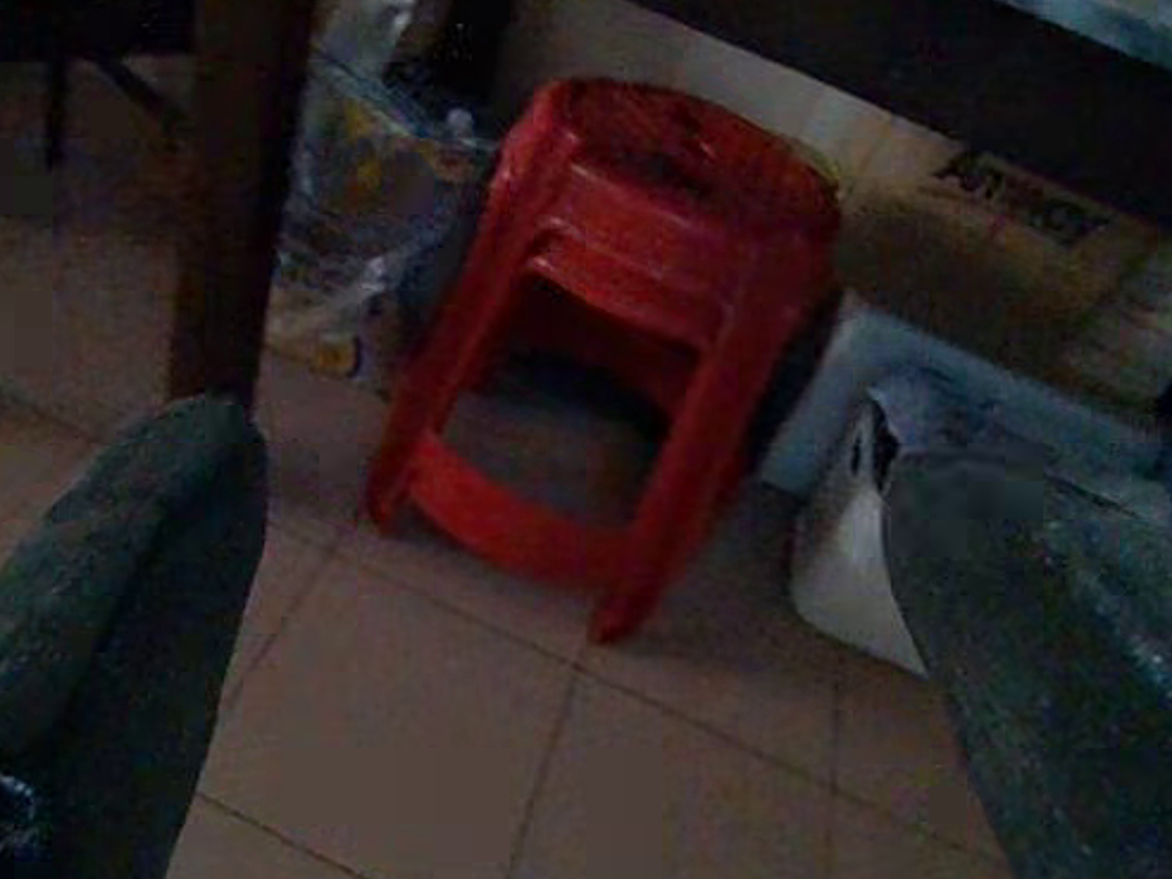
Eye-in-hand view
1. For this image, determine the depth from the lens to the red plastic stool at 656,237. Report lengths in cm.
74.9 cm
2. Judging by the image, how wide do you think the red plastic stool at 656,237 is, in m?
0.278 m
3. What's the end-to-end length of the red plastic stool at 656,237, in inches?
18.6 in
